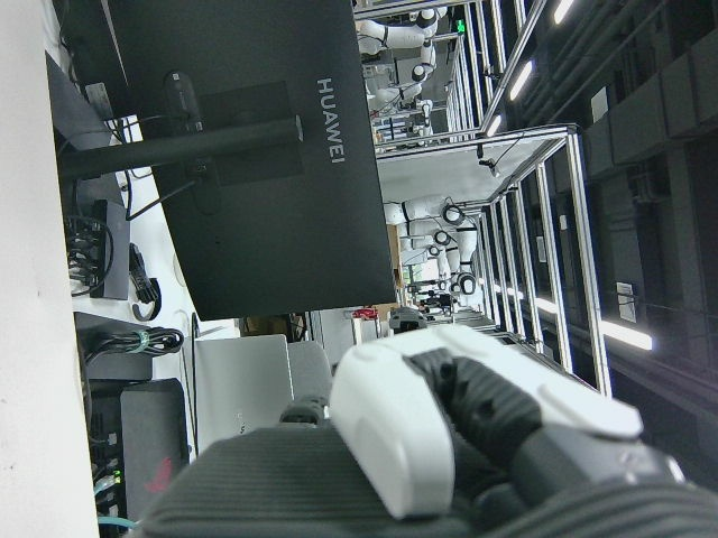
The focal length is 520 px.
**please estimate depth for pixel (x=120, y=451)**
Close to 67.7 centimeters.

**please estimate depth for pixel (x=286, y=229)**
Close to 72.3 centimeters.

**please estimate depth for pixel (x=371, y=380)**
Close to 8.9 centimeters.

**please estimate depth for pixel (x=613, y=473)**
Close to 6.6 centimeters.

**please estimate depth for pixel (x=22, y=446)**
Close to 44.8 centimeters.

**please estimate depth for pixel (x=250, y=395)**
Close to 92.7 centimeters.

